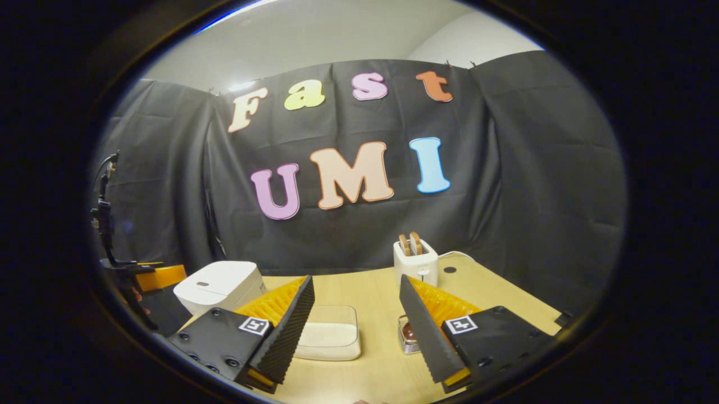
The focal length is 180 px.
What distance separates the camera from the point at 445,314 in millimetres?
78

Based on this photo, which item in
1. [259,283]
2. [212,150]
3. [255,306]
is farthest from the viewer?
[212,150]

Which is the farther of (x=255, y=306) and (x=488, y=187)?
(x=488, y=187)

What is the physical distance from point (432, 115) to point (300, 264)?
1.15 m

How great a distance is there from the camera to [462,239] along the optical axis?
0.80 m

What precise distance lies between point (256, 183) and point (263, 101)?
1.799ft

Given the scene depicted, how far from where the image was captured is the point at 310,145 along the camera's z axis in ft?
2.63

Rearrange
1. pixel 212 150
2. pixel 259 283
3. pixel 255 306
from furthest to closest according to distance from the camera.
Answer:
pixel 212 150, pixel 259 283, pixel 255 306

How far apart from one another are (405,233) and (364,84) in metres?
0.94

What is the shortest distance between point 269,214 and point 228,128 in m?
0.66

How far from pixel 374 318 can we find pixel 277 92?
126.7 centimetres

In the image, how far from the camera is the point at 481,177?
2.557ft

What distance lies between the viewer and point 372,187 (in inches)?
32.66

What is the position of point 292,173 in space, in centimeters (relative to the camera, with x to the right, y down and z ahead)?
(-31.9, -18.6, 81.5)

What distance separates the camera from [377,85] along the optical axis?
77.9 cm

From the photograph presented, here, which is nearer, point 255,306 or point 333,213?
point 255,306

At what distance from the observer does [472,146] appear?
0.77m

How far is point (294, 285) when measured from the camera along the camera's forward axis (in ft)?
0.40

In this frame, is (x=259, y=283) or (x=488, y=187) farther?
(x=488, y=187)

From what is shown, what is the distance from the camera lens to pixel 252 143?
2.548ft

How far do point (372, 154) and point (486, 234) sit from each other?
0.78m

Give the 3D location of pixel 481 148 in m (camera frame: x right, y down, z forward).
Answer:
(0.675, -0.363, 0.762)

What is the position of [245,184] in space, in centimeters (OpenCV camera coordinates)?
(-58.7, -13.3, 79.3)
